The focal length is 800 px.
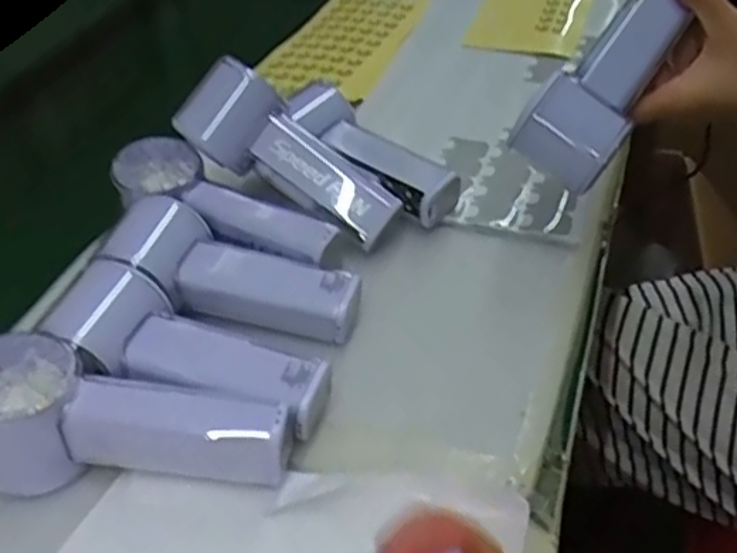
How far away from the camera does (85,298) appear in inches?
16.95

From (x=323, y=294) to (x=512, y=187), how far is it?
0.599ft

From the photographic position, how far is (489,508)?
0.341m

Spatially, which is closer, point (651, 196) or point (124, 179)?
point (124, 179)

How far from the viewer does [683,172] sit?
1.172 m

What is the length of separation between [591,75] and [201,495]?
32.3 centimetres

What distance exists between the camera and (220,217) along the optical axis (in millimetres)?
501

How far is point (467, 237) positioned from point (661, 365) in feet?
0.804

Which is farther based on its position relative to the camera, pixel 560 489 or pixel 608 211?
pixel 608 211

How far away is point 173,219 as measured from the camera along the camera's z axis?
1.565 feet

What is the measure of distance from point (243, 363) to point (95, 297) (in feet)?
0.287

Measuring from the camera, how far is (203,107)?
514 millimetres

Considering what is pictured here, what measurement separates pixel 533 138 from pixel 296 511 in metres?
0.263

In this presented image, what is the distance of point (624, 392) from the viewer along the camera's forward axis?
0.665 meters

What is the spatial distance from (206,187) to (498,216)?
193 millimetres

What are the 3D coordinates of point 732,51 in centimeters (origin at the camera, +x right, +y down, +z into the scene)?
(20.4, -12.6, 44.5)

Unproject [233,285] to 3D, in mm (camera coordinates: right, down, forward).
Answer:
(-77, 5, 461)

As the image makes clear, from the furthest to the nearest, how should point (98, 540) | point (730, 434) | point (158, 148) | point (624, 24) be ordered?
point (730, 434) > point (158, 148) > point (624, 24) > point (98, 540)

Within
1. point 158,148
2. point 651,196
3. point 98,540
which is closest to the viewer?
point 98,540

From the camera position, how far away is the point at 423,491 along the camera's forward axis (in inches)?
13.88

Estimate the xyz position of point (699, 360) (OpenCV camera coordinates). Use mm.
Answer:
(275, 70, 659)

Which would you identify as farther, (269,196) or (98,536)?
(269,196)

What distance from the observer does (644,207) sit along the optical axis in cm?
119.6
